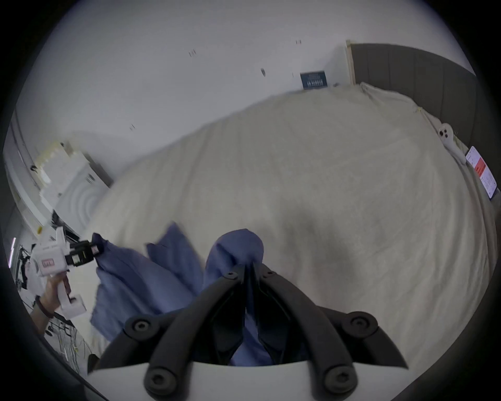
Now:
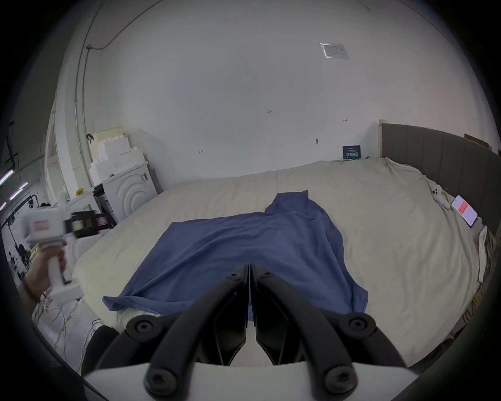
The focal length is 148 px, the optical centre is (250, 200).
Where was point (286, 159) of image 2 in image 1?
[227, 104]
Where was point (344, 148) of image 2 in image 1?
[303, 76]
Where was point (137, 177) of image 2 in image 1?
[83, 182]
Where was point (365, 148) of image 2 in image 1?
[331, 74]
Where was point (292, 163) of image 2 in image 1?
[236, 106]
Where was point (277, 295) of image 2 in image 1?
on the gripper
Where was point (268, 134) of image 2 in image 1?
[197, 80]
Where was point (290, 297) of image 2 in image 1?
on the gripper
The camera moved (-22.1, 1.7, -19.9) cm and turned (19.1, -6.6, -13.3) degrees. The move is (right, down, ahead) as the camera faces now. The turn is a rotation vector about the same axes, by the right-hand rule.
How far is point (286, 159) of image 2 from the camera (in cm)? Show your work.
Match in image 1: (227, 104)
Lens distortion: too large to triangulate
Depth by eye ≈ 115.4 cm
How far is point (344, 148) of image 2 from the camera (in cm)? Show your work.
Match in image 1: (303, 76)
Lens distortion: too large to triangulate
Depth by eye ≈ 102.2 cm
